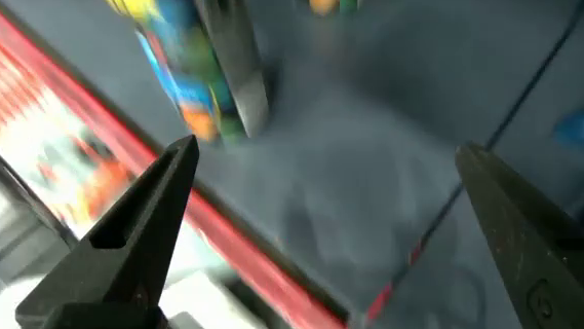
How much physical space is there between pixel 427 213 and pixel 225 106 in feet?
0.46

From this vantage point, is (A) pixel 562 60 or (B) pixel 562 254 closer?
(B) pixel 562 254

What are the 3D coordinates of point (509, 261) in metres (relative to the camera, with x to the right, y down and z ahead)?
(0.059, 0.026, 0.089)

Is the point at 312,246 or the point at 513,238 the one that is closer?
the point at 513,238

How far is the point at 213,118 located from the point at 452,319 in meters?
0.18

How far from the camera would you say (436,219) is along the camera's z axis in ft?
0.69

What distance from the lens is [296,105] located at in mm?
254

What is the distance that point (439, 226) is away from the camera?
207 millimetres

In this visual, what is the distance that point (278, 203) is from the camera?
0.22 metres

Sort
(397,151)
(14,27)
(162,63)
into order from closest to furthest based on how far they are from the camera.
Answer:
(162,63), (397,151), (14,27)

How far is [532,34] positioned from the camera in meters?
0.26

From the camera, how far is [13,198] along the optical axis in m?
0.38

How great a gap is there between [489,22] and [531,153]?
123 mm

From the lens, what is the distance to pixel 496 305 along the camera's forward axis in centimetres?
18.6

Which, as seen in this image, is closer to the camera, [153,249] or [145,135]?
[153,249]

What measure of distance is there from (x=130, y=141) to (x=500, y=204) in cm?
24.4

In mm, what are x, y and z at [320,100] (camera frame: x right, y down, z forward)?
(22, -49, 254)

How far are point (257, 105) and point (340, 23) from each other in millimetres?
127

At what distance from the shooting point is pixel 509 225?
88mm

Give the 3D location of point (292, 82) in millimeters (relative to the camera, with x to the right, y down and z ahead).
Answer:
(0, -64, 263)

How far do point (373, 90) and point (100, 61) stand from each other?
22.0 centimetres

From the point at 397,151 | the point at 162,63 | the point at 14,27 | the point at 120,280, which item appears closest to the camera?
the point at 120,280

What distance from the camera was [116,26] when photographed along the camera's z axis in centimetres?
28.7
